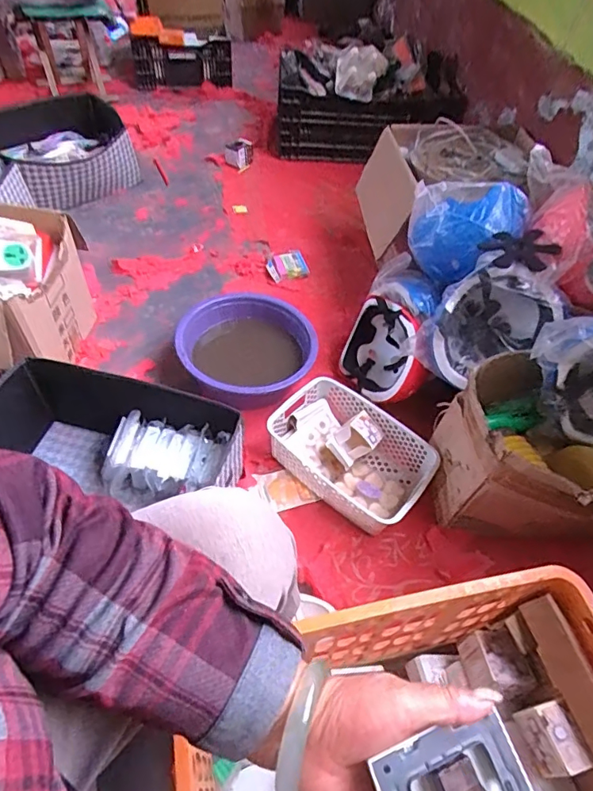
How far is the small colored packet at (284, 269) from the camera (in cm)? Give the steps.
Edges: (266, 272), (306, 262)
Actual size ≈ 11.2 cm
Size in the image = sqrt((306 - 266)^2 + (272 - 262)^2) = 41 px
Focal length ≈ 490 px
Depth = focal length * actual size / size in the image = 490 * 11.2 / 41 = 133.9 cm
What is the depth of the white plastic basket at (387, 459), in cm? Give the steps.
Edges: (282, 403), (417, 502)
Actual size ≈ 32.1 cm
Size in the image = sqrt((417 - 282)^2 + (502 - 403)^2) = 167 px
Depth = focal length * actual size / size in the image = 490 * 32.1 / 167 = 94.2 cm
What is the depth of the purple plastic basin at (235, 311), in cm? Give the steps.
Edges: (174, 349), (318, 349)
Actual size ≈ 31.6 cm
Size in the image = 318 - 174 = 144 px
Depth = focal length * actual size / size in the image = 490 * 31.6 / 144 = 107.5 cm
